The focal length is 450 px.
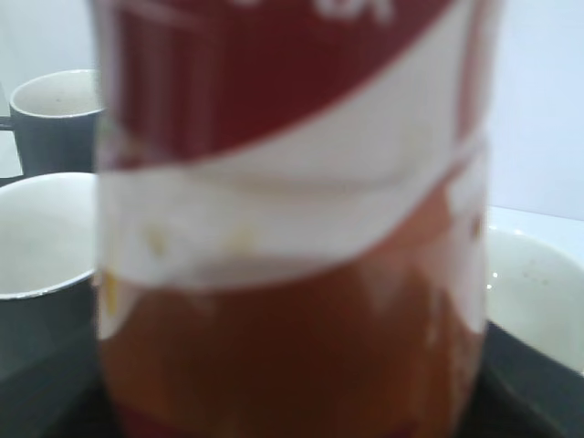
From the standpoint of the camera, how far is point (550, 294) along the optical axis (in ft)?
0.647

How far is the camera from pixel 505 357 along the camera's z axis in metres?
0.074

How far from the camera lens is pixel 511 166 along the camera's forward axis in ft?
1.247

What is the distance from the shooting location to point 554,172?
37.2 cm

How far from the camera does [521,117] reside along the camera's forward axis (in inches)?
14.15

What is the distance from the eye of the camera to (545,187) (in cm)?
37.9

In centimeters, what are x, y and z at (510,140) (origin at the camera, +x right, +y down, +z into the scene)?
(17.8, -5.1, 37.1)

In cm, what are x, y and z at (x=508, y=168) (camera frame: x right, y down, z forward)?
(18.1, -2.9, 38.1)

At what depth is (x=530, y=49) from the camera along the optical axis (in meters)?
0.332

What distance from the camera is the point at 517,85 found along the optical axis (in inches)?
13.70

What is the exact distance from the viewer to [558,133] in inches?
14.02

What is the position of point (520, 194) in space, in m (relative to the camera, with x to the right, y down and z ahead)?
(0.194, -0.007, 0.386)

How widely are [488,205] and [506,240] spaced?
0.178 metres
